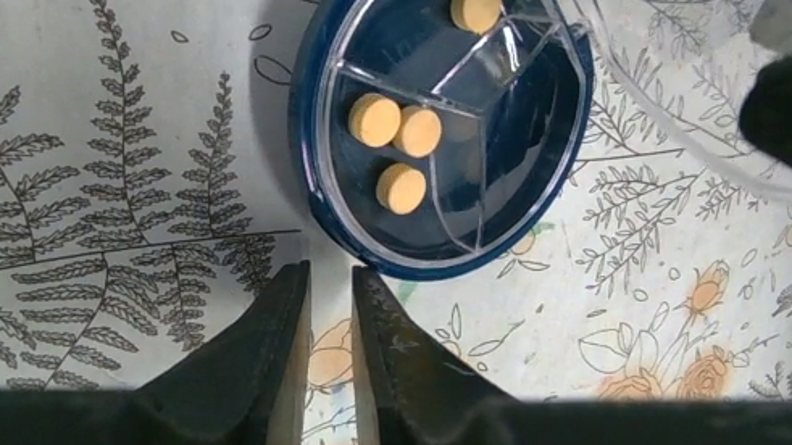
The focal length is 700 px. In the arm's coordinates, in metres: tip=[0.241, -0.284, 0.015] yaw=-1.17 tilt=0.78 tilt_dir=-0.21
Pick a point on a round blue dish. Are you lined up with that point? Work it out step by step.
Round blue dish: pixel (507, 79)
Where the gripper would land if it went straight down: (315, 271)
Error right in the picture ≈ 0.040 m
Error up in the picture ≈ 0.042 m
Picture right, in the arm's axes = (cos(yaw), sin(yaw)) = (cos(-1.17), sin(-1.17)) = (0.390, -0.921)
Picture up, in the arm's axes = (-sin(yaw), cos(yaw)) = (0.921, 0.390)
Move = error right * picture right + error up * picture up = 0.040 * (0.390, -0.921) + 0.042 * (0.921, 0.390) = (0.054, -0.020) m
New position = tip + move = (0.241, -0.284) + (0.054, -0.020) = (0.295, -0.304) m
Length of the move = sqrt(0.054^2 + (-0.020)^2) = 0.058 m
Lined up (within 0.02 m)? 0.058 >= 0.02, so no
